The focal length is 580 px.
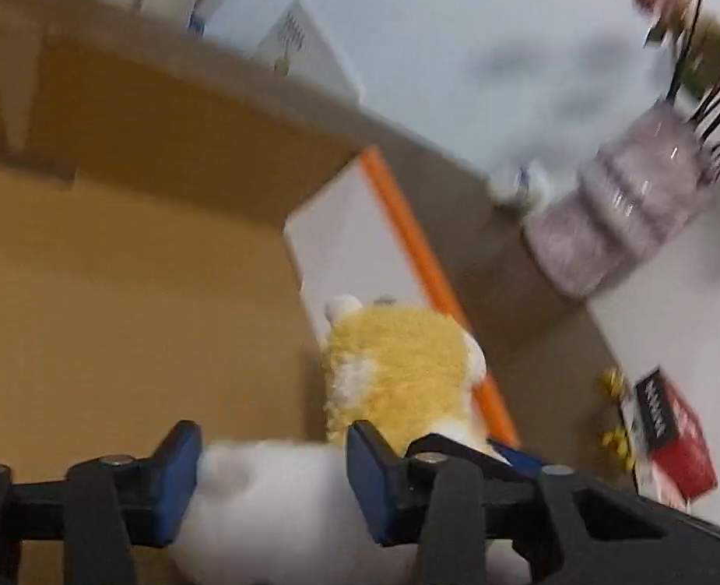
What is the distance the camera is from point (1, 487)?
78 millimetres

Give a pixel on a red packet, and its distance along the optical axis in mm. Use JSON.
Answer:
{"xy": [678, 438], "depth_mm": 470}

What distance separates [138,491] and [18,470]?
8.9cm

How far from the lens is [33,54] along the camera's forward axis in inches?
7.30

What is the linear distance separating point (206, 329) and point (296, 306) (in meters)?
0.063

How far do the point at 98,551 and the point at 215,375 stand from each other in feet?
0.556

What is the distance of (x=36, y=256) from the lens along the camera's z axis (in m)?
0.201

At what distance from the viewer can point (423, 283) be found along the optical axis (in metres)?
0.261

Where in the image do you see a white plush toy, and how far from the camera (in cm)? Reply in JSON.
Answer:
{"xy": [281, 512], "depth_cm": 15.2}

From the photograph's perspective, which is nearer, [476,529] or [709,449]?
[476,529]

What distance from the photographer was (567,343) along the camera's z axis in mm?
559

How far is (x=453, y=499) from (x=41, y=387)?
149 millimetres

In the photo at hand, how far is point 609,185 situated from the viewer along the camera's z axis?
0.586m

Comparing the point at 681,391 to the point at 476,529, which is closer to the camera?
the point at 476,529

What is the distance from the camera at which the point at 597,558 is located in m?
0.067

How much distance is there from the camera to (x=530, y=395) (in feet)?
1.421

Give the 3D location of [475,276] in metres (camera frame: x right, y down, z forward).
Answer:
(0.100, -0.013, 0.492)

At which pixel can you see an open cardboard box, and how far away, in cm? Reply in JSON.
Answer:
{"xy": [8, 333], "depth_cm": 17.5}

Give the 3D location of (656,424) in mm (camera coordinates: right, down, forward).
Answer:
(293, 126, 505)

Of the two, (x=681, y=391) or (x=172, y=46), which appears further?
(x=681, y=391)
